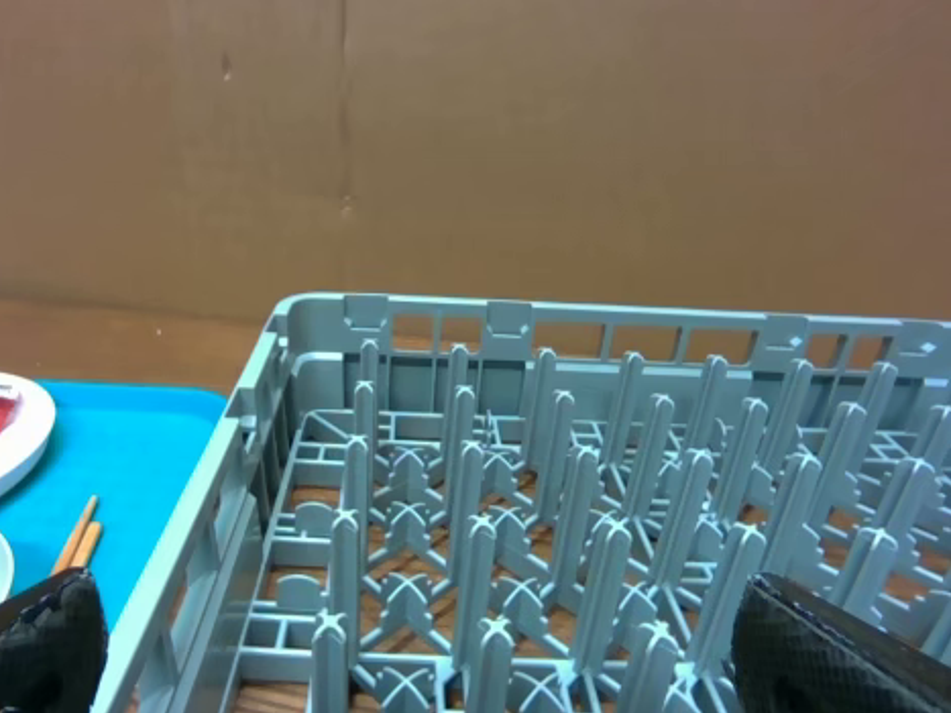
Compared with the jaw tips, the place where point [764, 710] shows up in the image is lower.
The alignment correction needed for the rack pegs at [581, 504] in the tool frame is 75 millimeters to the right and 113 millimeters down.
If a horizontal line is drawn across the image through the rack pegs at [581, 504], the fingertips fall below it.
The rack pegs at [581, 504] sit 224 millimeters from the gripper's fingertips.
